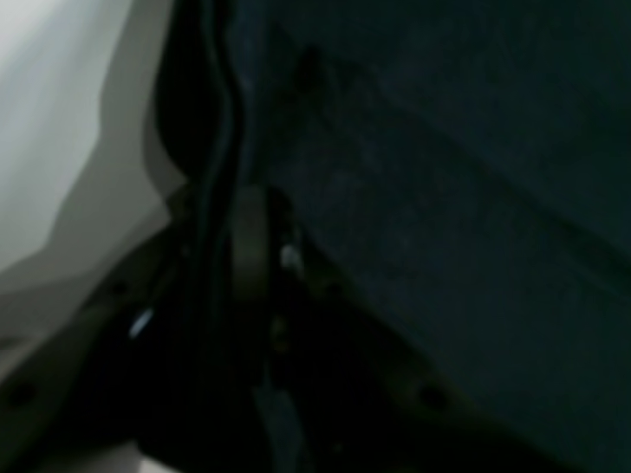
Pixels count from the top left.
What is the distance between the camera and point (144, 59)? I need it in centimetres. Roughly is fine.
10 cm from the camera.
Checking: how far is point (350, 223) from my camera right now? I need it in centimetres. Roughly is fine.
That's 13 cm.
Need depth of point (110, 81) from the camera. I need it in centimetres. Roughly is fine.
9 cm or so.
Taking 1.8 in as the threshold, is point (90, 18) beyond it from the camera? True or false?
true
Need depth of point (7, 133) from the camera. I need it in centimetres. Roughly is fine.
Somewhere near 8 cm.
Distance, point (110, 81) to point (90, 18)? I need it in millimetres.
It's about 13 mm.
